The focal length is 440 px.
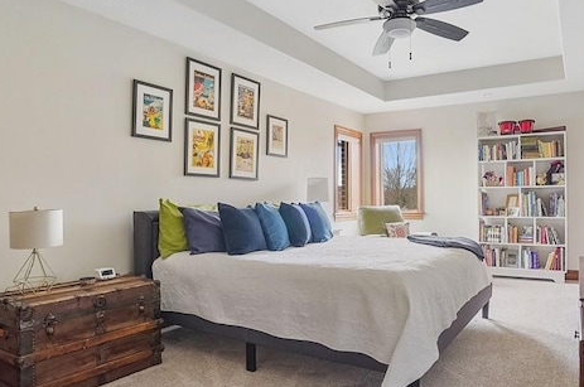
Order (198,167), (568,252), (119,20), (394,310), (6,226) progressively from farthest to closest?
(568,252) > (198,167) > (119,20) > (6,226) > (394,310)

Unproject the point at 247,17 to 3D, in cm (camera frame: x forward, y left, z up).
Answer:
(361, 35, 143)

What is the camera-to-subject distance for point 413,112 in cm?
640

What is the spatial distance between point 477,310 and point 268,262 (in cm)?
164

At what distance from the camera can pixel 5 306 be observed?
2440 mm

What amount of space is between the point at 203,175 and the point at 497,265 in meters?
3.93

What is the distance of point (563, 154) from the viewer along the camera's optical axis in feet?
16.9

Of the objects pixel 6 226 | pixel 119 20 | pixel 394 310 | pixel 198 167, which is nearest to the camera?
pixel 394 310

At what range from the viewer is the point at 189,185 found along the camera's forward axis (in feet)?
13.1

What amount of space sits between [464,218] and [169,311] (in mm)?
4334

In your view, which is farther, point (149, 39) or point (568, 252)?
point (568, 252)

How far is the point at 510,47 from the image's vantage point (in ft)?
14.5

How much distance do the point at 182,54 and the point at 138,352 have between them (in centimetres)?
243

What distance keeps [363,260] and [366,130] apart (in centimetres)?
430

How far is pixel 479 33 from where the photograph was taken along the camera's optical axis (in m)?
4.06

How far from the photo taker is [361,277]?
236 centimetres

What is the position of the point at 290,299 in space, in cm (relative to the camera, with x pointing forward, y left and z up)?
(260, 0, -62)

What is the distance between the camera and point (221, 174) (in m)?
4.30

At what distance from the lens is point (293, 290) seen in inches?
102

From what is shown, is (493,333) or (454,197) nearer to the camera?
(493,333)

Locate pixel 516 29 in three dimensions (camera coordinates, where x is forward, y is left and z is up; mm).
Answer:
(3918, -2100, 1535)

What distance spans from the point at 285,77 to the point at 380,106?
6.33ft
